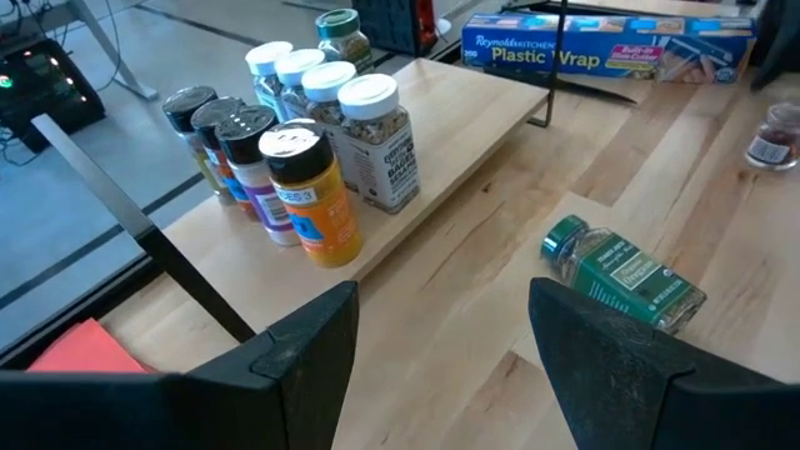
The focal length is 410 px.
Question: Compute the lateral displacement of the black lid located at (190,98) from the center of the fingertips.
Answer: 0.189 metres left to line up with the black lid located at (190,98).

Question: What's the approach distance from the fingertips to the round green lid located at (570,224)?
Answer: Looks like 0.210 metres.

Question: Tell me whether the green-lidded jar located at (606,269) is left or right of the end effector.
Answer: Easy: right.

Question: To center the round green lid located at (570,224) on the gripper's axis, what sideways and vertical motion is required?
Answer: The in-plane displacement from the gripper axis to the round green lid located at (570,224) amounts to 0.124 metres right and 0.052 metres down.

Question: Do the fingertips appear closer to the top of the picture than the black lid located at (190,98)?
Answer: No.

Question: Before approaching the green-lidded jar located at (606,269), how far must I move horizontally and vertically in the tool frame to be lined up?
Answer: In the gripper's own frame, pointing the fingers straight at the green-lidded jar located at (606,269) calls for a shift of 0.135 metres right and 0.070 metres down.

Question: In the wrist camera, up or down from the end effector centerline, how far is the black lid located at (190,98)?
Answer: Shift 0.043 metres up to line up.

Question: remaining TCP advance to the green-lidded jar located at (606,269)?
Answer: Approx. 0.164 metres.

